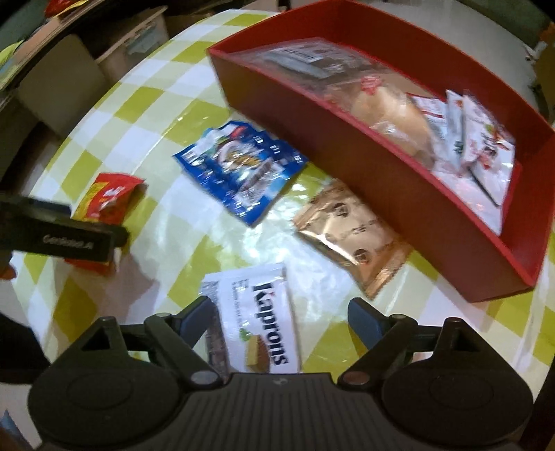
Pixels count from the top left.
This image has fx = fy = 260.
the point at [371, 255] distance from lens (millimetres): 162
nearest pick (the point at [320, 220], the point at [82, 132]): point at [320, 220]
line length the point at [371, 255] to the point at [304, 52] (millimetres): 157
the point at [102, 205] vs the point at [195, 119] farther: point at [195, 119]
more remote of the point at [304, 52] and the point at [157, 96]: point at [157, 96]
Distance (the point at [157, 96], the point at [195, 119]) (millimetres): 84
